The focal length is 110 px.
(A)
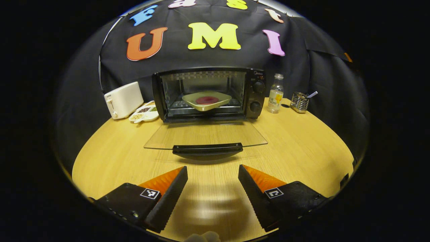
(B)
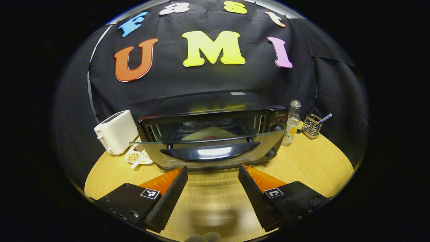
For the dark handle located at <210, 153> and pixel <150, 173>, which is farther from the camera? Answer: Pixel <150, 173>
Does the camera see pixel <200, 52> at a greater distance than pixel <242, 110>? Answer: Yes
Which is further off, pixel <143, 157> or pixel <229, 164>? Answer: Pixel <143, 157>
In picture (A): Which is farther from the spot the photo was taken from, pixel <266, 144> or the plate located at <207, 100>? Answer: The plate located at <207, 100>
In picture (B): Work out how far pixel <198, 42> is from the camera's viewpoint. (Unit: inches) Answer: 16.0 inches
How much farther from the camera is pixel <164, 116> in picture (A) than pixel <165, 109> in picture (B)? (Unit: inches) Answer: 3.4 inches
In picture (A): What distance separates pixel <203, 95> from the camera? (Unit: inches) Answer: 14.7 inches
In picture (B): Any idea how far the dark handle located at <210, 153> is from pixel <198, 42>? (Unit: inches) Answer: 23.5 inches
